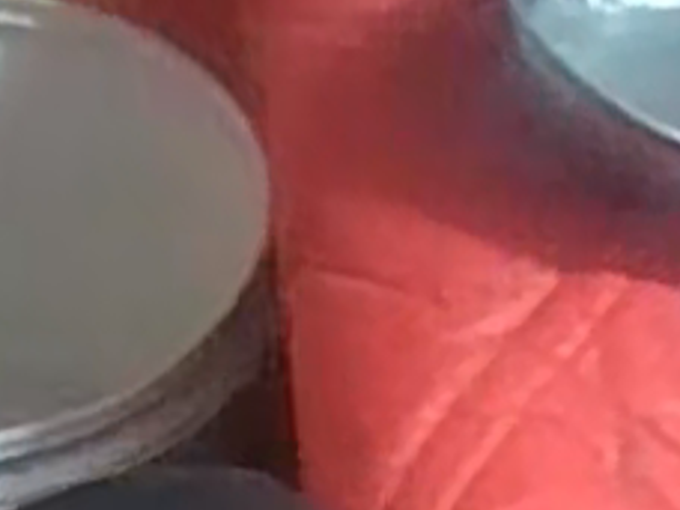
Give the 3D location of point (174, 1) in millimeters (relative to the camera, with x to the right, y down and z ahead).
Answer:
(-77, -120, 898)

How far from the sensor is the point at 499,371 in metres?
0.482

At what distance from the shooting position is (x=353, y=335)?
0.505m

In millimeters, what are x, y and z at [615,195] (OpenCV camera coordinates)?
(76, -17, 504)

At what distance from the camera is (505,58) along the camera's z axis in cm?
63.0

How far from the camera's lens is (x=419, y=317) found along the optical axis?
50.4 centimetres

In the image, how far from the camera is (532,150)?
511 millimetres

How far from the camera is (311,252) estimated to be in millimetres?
546

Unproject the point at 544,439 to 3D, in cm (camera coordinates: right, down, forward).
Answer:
(5.2, 4.7, 46.7)

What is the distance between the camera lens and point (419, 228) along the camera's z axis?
53.4 centimetres

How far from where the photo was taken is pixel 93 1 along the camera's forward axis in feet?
2.948

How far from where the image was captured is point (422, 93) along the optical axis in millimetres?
674

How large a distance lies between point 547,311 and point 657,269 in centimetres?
3.5
